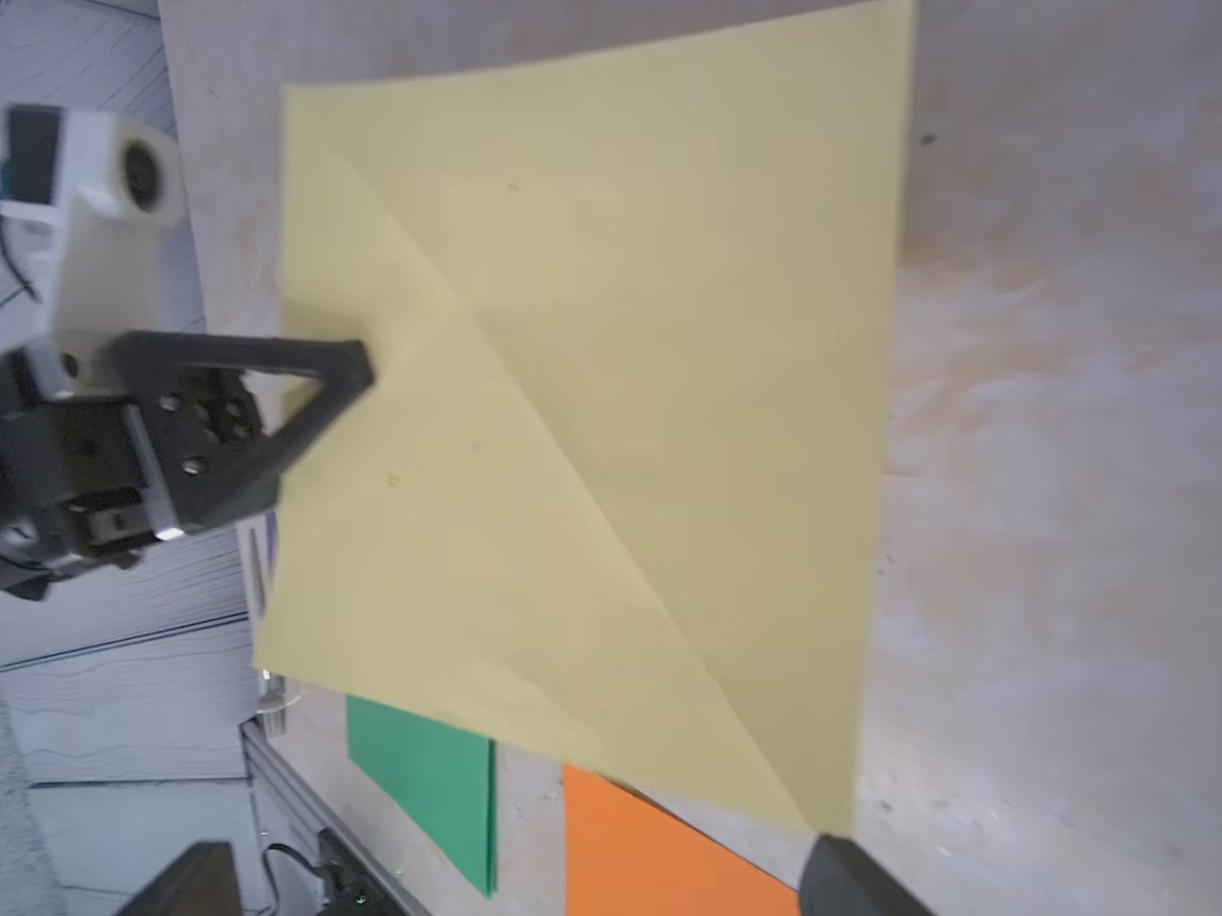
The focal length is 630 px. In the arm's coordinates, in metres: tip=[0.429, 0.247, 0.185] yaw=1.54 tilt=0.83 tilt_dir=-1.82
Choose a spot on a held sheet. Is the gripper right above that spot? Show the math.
Held sheet: at (612, 386)
Going straight down, the gripper lands at: (917, 545)
Gap right in the picture ≈ -0.056 m
Gap up in the picture ≈ 0.051 m
Picture right, in the arm's axes = (cos(yaw), sin(yaw)) = (cos(1.54), sin(1.54)) = (0.031, 1.000)
Picture up, in the arm's axes = (-sin(yaw), cos(yaw)) = (-1.000, 0.031)
Move = gap right × picture right + gap up × picture up = -0.056 × (0.031, 1.000) + 0.051 × (-1.000, 0.031) = (-0.053, -0.054) m
Goal = tip + move = (0.429, 0.247) + (-0.053, -0.054) = (0.376, 0.193) m
Distance to move = √((-0.053)² + (-0.054)²) = 0.076 m
Lined up (within 0.02 m)? 0.076 ≥ 0.02, so no
